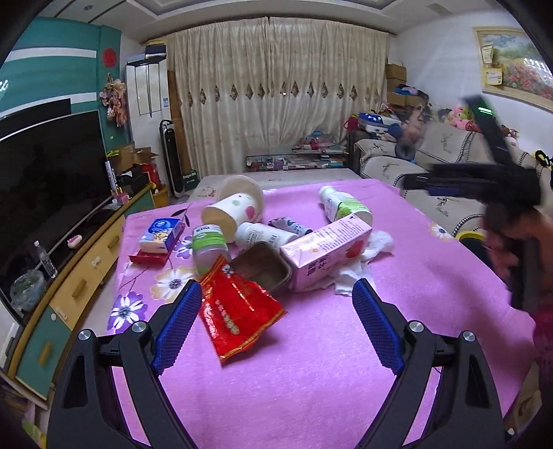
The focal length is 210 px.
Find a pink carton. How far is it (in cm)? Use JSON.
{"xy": [314, 255], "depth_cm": 23.1}
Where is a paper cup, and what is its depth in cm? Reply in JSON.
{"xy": [237, 209], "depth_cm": 31.9}
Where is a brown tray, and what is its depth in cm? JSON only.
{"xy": [260, 264], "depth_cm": 24.5}
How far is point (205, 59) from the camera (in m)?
2.00
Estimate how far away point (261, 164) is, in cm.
248.1
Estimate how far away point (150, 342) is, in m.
0.06
